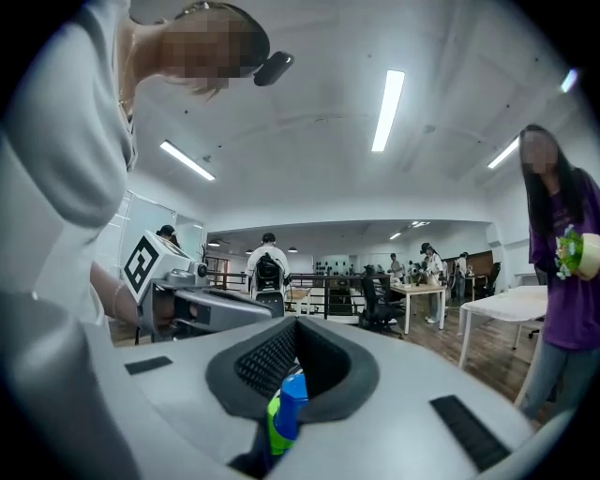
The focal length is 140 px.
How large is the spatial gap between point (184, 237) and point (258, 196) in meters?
2.252

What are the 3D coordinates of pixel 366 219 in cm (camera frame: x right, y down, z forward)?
(130.4, -51.8, 262.1)

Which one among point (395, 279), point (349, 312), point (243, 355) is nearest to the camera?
point (243, 355)

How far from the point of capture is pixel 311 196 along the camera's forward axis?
2871 mm

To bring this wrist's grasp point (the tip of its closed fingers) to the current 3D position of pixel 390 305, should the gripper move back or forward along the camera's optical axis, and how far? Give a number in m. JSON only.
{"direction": "forward", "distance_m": 1.895}

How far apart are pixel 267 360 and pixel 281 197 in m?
3.166

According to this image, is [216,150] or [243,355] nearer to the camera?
[243,355]

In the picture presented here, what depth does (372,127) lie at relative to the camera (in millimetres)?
1620

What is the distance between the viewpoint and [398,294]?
2.347 meters

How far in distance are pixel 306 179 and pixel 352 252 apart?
2.590 metres

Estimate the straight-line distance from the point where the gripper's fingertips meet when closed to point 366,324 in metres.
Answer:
2.610

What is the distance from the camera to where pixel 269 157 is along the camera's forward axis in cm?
227.5

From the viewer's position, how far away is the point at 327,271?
4.286 meters

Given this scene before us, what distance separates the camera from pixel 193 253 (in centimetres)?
317.7

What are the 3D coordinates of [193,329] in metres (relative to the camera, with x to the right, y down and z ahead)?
(-0.105, 0.082, 0.108)

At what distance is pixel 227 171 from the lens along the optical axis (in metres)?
2.509

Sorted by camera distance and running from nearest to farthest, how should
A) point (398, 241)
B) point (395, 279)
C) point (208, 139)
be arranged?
point (208, 139) → point (395, 279) → point (398, 241)

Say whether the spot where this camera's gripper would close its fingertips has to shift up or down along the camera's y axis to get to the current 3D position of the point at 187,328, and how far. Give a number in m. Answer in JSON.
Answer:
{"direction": "down", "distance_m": 0.031}

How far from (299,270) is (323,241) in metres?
1.190

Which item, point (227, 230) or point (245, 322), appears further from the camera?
point (227, 230)

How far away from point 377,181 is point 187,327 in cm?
341.8

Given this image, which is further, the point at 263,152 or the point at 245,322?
the point at 263,152

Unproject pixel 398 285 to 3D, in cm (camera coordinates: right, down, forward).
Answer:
(195.1, 77.5, 241.6)

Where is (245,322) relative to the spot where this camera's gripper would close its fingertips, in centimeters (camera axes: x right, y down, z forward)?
(-4.3, 1.7, 1.0)

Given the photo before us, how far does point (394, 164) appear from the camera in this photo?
7.994 feet

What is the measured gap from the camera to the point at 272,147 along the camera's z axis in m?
2.079

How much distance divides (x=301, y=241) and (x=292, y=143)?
2870 millimetres
